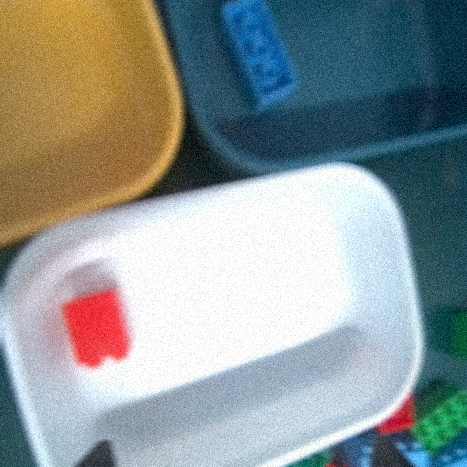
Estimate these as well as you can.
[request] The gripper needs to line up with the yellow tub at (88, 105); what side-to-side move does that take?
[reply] 10.2 cm left
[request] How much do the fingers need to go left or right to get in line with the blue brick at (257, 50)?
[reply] 1.5 cm right
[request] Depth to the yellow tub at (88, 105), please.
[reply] roughly 21.8 cm
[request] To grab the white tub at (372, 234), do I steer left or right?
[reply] right
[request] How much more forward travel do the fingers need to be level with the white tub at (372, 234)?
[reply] roughly 14.3 cm
